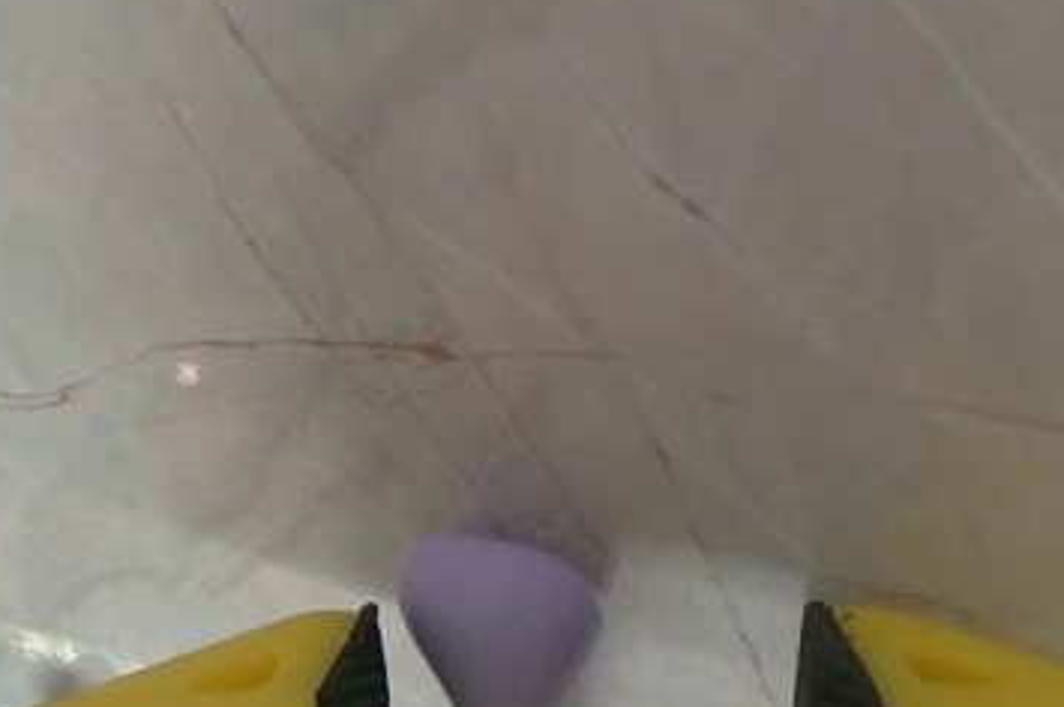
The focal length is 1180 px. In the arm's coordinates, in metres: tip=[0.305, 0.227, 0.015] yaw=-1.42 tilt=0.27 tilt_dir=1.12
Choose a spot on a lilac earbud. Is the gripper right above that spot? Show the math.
Lilac earbud: pixel (502, 618)
Going straight down, the gripper lands at: (589, 667)
Offset right in the image ≈ -0.006 m
Offset up in the image ≈ 0.005 m
Image right, in the arm's axes = (cos(yaw), sin(yaw)) = (cos(-1.42), sin(-1.42)) = (0.150, -0.989)
Image up, in the arm's axes = (-sin(yaw), cos(yaw)) = (0.989, 0.150)
Move = offset right × image right + offset up × image up = -0.006 × (0.150, -0.989) + 0.005 × (0.989, 0.150) = (0.004, 0.007) m
Goal = tip + move = (0.305, 0.227) + (0.004, 0.007) = (0.309, 0.234) m
Length of the move = √(0.004² + 0.007²) = 0.008 m
Lined up (within 0.02 m)? 0.008 < 0.02, so yes
